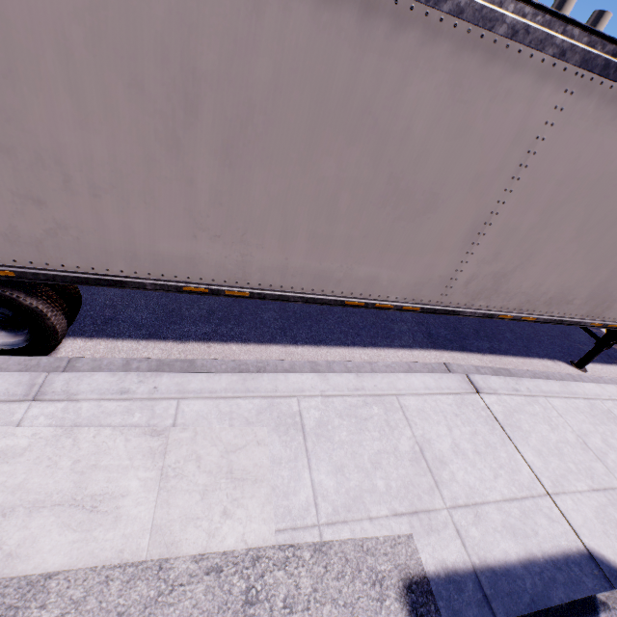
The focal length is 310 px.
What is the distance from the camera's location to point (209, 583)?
2.03 metres

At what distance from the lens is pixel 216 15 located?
1.98 m

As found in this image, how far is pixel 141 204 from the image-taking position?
8.59 ft

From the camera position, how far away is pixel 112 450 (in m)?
2.55

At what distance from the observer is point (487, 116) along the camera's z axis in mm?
2643

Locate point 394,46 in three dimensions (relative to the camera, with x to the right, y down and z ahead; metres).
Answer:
(0.62, -1.89, 2.23)

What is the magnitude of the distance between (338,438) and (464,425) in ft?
5.30

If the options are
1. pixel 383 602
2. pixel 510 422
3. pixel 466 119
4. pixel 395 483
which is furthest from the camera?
pixel 510 422

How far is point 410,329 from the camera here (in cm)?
544

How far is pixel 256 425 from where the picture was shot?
3119mm

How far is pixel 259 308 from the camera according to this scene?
4.99 m

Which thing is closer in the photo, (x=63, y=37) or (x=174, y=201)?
(x=63, y=37)

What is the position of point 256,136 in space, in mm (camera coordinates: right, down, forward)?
(-408, -1363, 2443)

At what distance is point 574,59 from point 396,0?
1583 mm

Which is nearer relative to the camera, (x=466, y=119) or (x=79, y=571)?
(x=79, y=571)

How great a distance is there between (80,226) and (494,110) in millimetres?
3663

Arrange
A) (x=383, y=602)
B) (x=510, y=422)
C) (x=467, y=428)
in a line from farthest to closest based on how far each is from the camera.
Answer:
(x=510, y=422)
(x=467, y=428)
(x=383, y=602)

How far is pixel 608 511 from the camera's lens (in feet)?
10.7

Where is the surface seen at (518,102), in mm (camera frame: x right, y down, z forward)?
(1778, -1745, 2615)

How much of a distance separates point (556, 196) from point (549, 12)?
164cm

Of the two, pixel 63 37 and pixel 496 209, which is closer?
pixel 63 37

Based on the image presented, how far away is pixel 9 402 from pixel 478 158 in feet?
15.9

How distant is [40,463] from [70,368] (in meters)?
1.29
